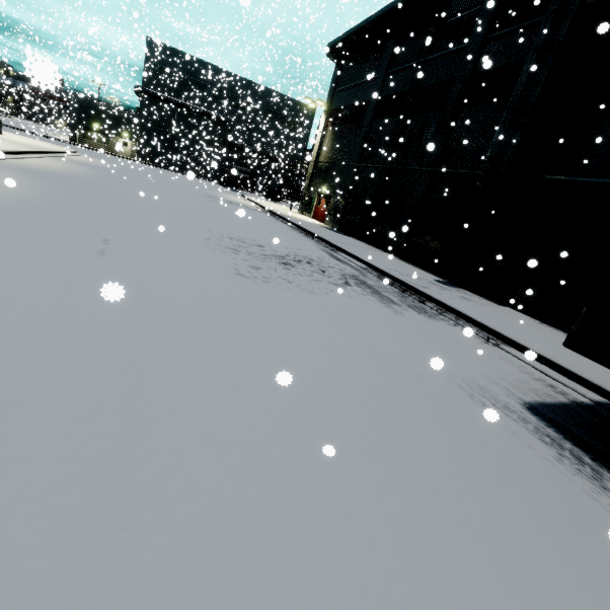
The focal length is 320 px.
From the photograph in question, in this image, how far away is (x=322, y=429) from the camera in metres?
3.41

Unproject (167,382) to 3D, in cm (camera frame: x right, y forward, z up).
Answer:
(-148, 345, -84)

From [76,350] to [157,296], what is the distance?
79.7 inches

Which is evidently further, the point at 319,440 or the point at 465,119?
the point at 465,119

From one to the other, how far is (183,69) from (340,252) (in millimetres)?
45703

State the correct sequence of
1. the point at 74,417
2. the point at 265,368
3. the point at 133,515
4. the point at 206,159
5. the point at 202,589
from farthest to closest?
the point at 206,159 → the point at 265,368 → the point at 74,417 → the point at 133,515 → the point at 202,589

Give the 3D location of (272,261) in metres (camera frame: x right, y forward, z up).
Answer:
(-1.04, 10.26, 1.35)

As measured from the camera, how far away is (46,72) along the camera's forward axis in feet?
6.17

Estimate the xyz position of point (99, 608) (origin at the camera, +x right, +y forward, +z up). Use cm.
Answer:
(-106, 163, -157)

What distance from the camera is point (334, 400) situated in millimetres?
3971

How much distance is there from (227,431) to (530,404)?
518cm

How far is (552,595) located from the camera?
238 cm

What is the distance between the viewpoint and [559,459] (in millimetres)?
4147

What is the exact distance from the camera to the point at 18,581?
1.65 m

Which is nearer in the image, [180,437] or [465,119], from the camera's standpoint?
[180,437]

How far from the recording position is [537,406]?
548 cm

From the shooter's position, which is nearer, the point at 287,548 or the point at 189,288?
the point at 287,548

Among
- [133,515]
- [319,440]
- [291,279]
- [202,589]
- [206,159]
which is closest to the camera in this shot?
[202,589]

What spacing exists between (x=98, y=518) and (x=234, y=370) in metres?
2.12

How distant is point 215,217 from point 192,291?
36.3ft

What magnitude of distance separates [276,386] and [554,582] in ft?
9.66

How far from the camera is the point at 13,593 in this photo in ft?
5.25

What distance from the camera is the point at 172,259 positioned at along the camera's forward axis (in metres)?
7.63
